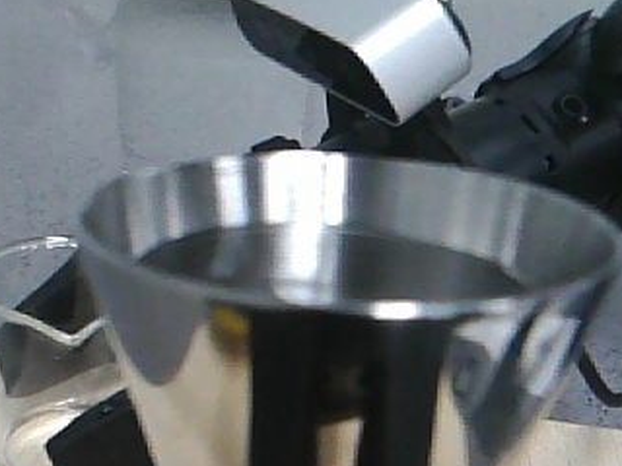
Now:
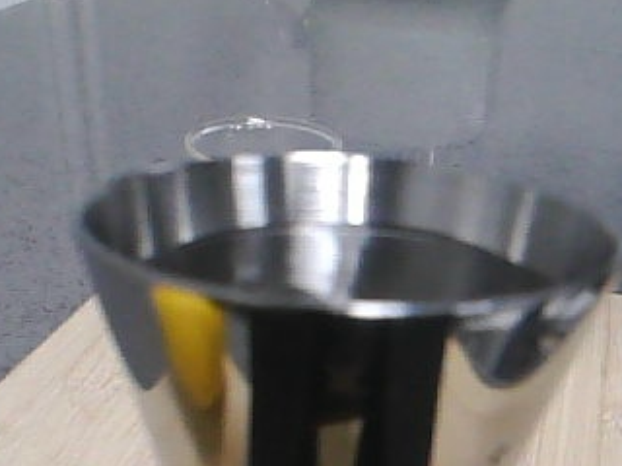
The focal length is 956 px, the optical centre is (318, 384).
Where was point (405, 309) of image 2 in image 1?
moved
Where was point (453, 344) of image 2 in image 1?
moved
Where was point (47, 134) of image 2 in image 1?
out of view
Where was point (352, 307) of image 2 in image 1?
moved
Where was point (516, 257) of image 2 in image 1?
moved
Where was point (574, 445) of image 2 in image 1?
out of view
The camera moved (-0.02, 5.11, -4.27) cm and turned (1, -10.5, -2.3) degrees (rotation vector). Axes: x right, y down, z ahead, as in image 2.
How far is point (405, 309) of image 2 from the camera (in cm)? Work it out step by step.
Match in image 1: it moved, so can't triangulate
Depth by eye: about 6.6 cm
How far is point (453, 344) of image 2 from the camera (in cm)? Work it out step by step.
Match in image 1: it moved, so can't triangulate
Depth by eye: about 6.8 cm
